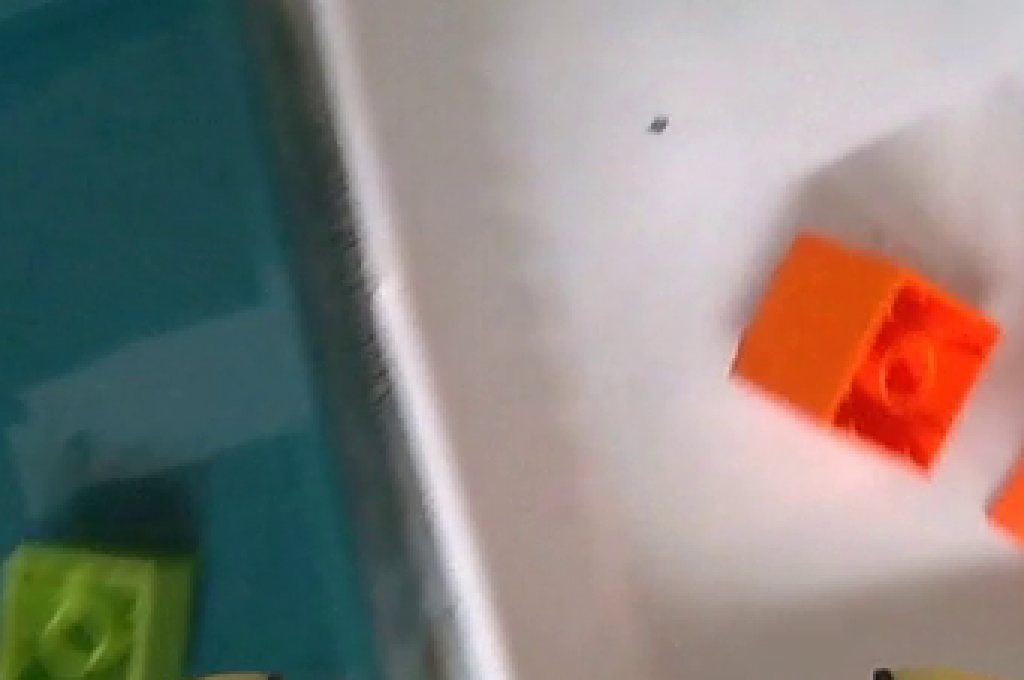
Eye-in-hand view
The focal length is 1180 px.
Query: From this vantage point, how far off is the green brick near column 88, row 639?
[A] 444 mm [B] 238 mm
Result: B
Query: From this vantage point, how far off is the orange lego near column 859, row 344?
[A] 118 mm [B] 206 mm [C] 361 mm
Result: B
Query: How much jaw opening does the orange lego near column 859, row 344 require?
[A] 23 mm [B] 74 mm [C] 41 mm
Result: C
